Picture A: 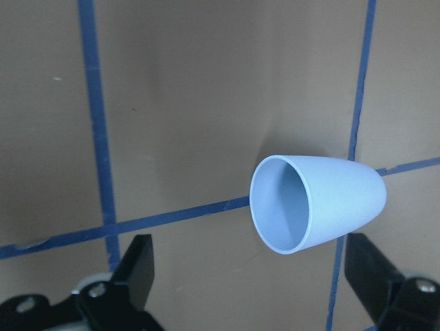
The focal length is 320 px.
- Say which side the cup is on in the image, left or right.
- Right.
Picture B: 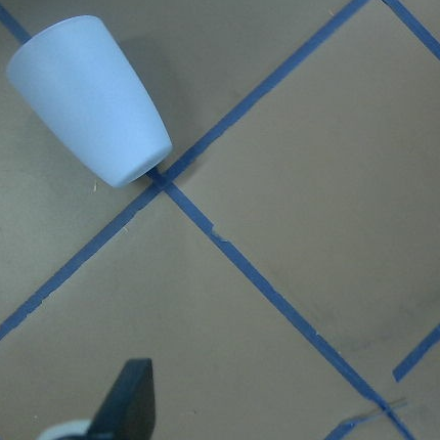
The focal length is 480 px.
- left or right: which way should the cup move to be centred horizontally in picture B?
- Right.
